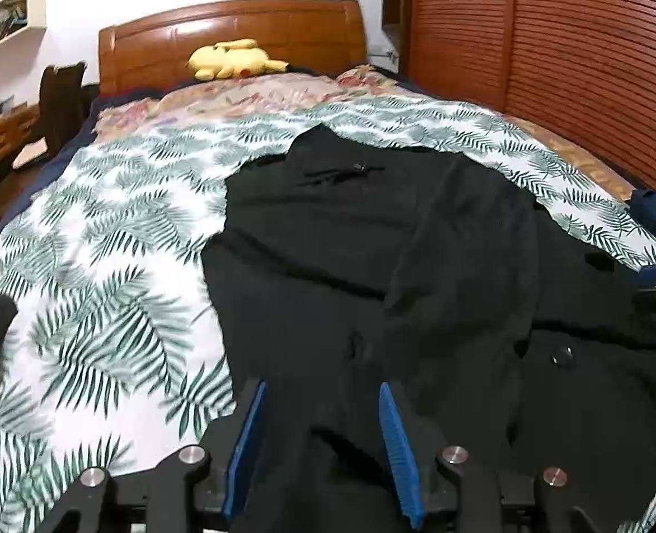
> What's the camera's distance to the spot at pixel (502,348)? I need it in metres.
It's 0.21 m away.
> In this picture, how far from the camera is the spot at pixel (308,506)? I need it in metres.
About 0.14 m from the camera.
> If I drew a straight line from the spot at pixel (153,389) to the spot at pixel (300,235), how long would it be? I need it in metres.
approx 0.21 m
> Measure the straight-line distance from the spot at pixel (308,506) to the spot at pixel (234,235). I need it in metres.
0.27 m or so.
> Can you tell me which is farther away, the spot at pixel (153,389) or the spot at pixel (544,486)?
The spot at pixel (153,389) is the more distant one.
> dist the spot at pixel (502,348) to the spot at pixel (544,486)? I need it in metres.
Roughly 0.16 m.
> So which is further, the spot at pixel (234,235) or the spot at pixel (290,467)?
I'd go with the spot at pixel (234,235).
